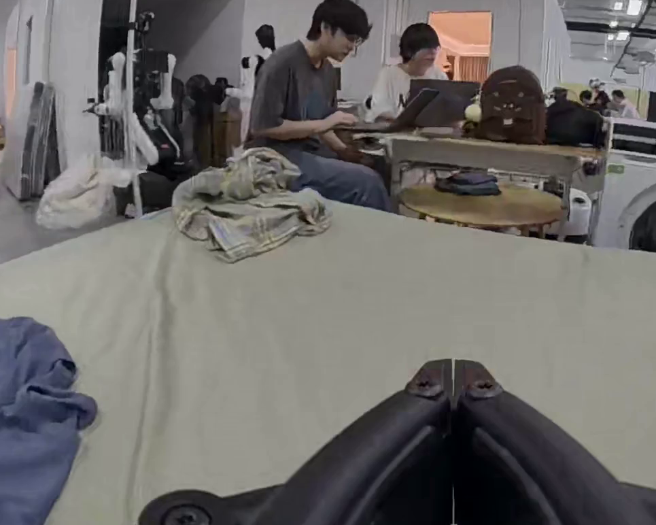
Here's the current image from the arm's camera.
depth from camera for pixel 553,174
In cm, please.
114.0 cm
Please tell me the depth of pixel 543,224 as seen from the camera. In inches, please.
48.6 in
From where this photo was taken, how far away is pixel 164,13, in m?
4.857 m
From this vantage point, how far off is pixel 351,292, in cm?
57.6 cm
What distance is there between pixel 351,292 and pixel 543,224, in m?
1.003 m
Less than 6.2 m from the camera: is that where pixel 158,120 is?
Yes
